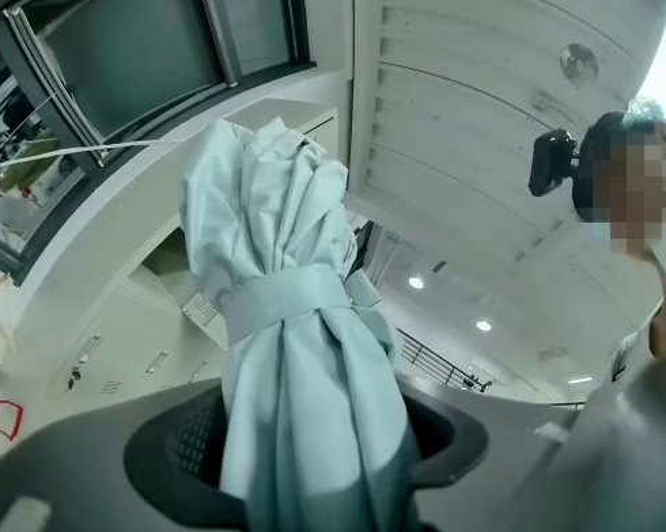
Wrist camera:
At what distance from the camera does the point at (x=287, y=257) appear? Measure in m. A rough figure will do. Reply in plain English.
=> About 0.1 m from the camera.
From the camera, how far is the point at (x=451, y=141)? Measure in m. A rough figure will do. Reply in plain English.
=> Maybe 1.4 m.
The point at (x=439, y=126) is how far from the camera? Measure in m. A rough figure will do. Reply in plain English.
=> I'd estimate 1.4 m.
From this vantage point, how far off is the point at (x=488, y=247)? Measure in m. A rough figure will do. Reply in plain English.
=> I'd say 1.8 m.
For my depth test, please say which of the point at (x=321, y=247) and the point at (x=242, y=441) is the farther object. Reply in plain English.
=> The point at (x=321, y=247), by depth.
